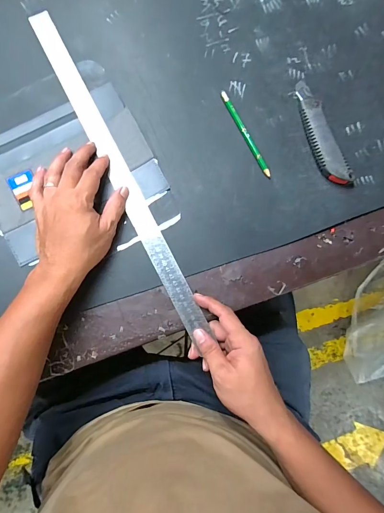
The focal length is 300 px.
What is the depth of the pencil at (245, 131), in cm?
41.9
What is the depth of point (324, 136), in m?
0.408
